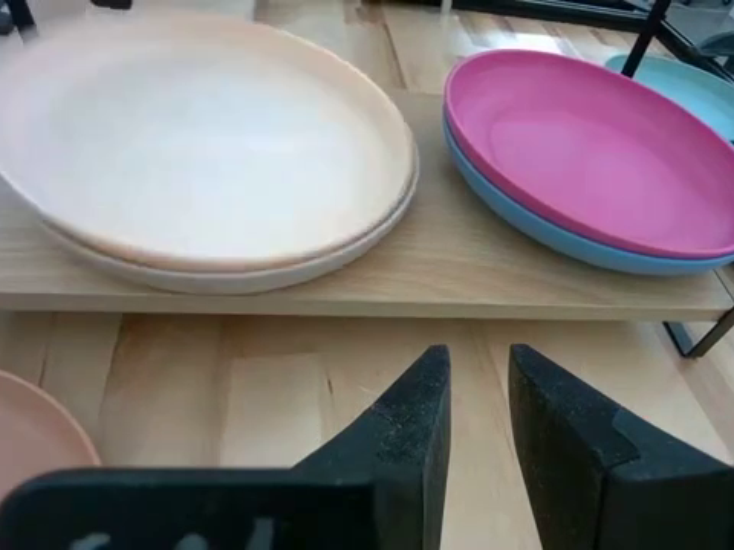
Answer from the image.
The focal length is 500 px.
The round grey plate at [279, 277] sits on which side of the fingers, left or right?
Left

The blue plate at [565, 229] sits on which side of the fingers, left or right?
Right

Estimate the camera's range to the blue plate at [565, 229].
227 millimeters

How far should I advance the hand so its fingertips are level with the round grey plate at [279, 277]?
94 millimeters

